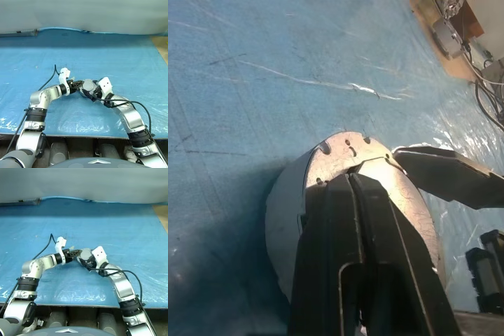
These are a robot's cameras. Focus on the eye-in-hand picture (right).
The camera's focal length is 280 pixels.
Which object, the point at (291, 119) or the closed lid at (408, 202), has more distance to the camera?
point at (291, 119)
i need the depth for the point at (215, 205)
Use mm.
108
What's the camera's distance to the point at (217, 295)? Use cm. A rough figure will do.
10
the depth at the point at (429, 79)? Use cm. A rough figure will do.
44
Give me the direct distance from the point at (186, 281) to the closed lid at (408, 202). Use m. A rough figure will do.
0.10
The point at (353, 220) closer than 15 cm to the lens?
Yep.
